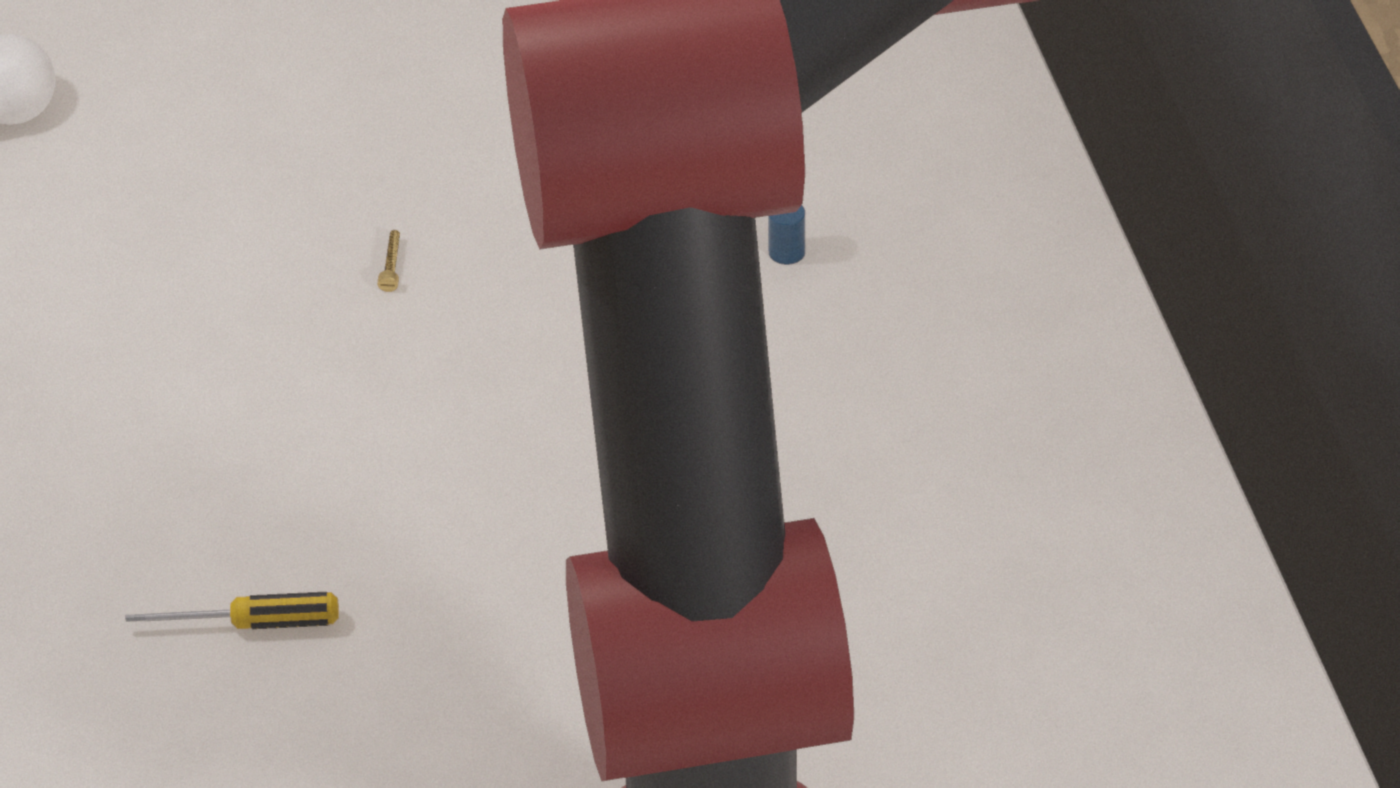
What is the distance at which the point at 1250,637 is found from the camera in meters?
2.04

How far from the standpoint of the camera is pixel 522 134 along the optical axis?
1.70 meters

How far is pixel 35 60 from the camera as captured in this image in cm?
229.7

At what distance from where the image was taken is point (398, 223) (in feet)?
7.42

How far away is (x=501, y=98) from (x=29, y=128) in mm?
267

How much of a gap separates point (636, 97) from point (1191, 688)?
522 mm

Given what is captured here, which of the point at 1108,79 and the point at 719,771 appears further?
the point at 1108,79

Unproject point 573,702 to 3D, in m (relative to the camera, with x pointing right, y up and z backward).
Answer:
(-0.062, -0.151, -2.015)

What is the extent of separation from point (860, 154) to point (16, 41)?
0.48 metres

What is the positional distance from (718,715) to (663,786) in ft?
0.24

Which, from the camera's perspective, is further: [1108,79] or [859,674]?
[1108,79]

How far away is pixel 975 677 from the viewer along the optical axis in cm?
202.1

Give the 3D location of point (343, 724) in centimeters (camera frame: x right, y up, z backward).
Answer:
(-17.4, -16.1, -200.8)

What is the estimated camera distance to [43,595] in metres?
2.07

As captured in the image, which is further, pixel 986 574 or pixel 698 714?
pixel 986 574

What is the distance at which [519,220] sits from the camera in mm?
2261

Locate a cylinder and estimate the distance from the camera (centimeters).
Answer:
(787, 237), 221.7 centimeters

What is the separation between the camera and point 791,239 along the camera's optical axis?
2218 mm
